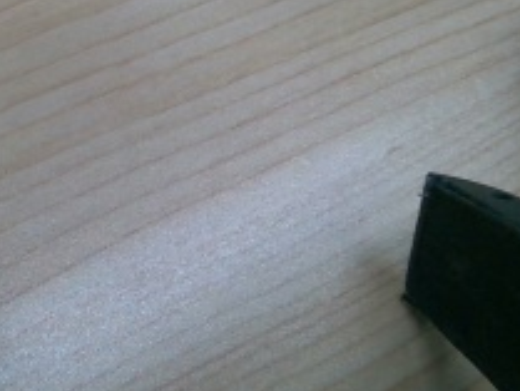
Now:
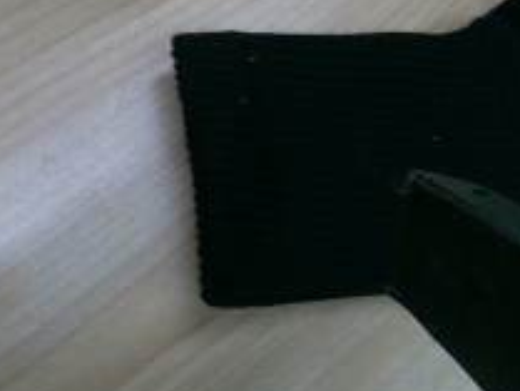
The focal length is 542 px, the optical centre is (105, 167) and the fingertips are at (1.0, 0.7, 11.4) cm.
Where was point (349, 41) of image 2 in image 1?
out of view
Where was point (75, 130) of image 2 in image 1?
[428, 118]
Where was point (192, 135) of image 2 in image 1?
out of view
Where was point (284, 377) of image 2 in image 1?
out of view
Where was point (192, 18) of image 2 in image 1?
out of view
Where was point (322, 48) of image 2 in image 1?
out of view
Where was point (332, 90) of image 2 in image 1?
out of view
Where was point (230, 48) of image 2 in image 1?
out of view
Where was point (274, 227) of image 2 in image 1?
out of view
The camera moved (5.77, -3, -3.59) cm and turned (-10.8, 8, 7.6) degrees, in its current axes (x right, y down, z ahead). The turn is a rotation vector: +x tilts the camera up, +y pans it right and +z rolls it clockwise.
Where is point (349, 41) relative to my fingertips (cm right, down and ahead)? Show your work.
Same point in image 1: out of view, so can't triangulate
Estimated depth: about 16.2 cm
Right of the camera = (x - centre x) * depth / focal length = (349 - 105) * 16.2 / 542 = 7.3 cm
Down from the camera = (y - centre y) * depth / focal length = (41 - 167) * 16.2 / 542 = -3.8 cm
From the fingertips = (right, down, depth) - fingertips = (7.3, -3.8, 16.2) - (1.0, 0.7, 11.4) = (6.3, -4.5, 4.8) cm
Between the fingers? no
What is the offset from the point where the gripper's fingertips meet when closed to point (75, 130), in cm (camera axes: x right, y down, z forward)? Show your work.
Same point in image 1: (428, 118)
Lens distortion: small
With the camera's turn undone = (428, 118) rotated by (10.8, -8, -7.6) degrees = (328, -18)
Shift in x = 328 - 75 = 253 px
Pixels from centre = 328 - 105 = 223 px
Depth = (focal length * move right - pixels from centre * move ahead) / shift = (542 * 5.77 - 223 * (-3.59)) / 253 = (3127.34 - (-800.57)) / 253 = 3927.91 / 253 = 15.5 cm
Right of the camera = (x - centre x) * depth / focal length = (75 - 105) * 15.5 / 542 = -0.9 cm
Down from the camera = (y - centre y) * depth / focal length = (130 - 167) * 15.5 / 542 = -1.1 cm
From the fingertips = (right, down, depth) - fingertips = (-0.9, -1.1, 15.5) - (1.0, 0.7, 11.4) = (-1.9, -1.8, 4.1) cm
Between the fingers? no
